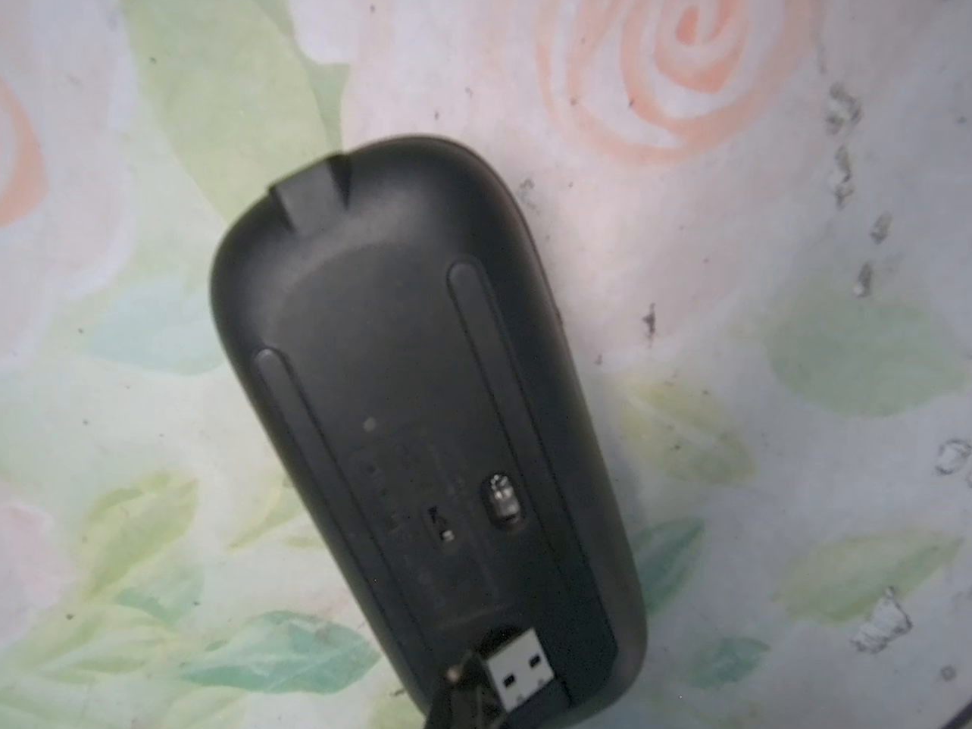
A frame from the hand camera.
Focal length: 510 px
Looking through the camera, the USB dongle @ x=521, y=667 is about 0.10 m away.
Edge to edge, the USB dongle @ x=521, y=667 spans 0.01 m.
